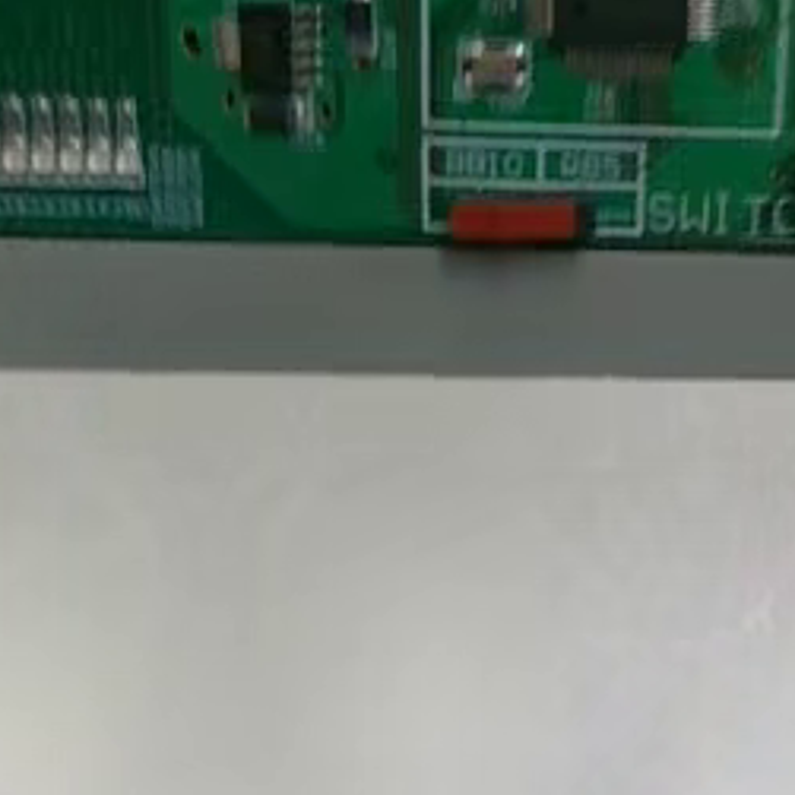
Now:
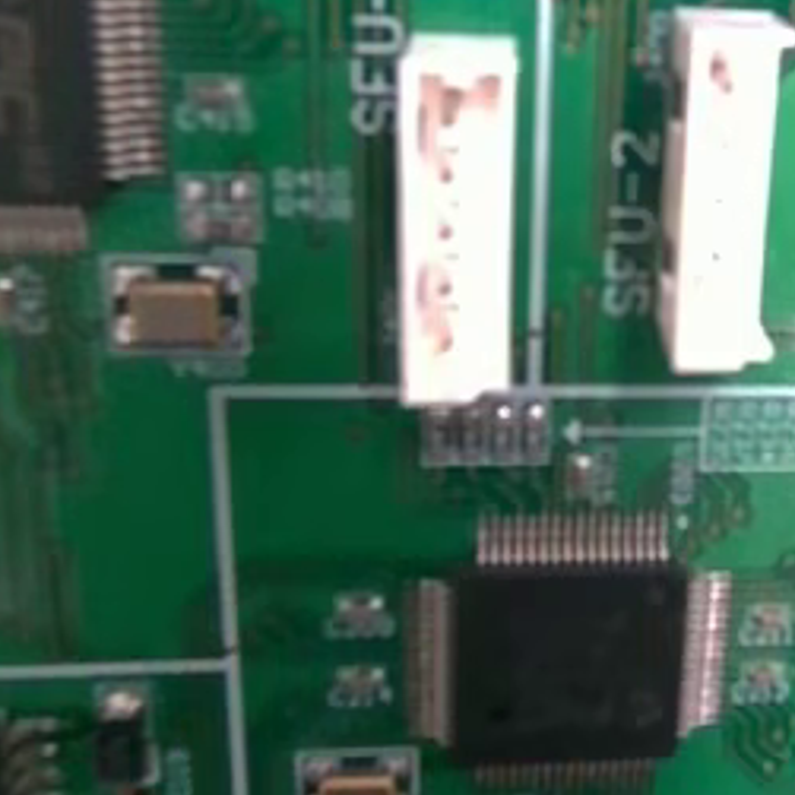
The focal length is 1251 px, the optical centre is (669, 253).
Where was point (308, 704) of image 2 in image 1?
[468, 6]
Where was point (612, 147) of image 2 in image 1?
out of view
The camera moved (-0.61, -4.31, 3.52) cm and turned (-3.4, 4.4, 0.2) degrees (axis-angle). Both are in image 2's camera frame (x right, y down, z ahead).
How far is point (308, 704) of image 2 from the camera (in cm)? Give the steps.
In image 1: (468, 6)
Lens distortion: small
With the camera's turn undone = (468, 6) rotated by (3.4, -4.4, -0.2) degrees = (363, -76)
Shift in y = -76 - 704 = -780 px
Pixels from centre = -76 - 253 = -329 px
Depth = (focal length * move down - pixels from centre * move ahead) / shift = (1251 * (-4.31) - (-329) * 3.52) / (-780) = (-5391.81 - (-1158.08)) / (-780) = -4233.73 / (-780) = 5.4 cm
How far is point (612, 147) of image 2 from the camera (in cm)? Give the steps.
In image 1: out of view, so can't triangulate
Depth by eye: about 4.8 cm
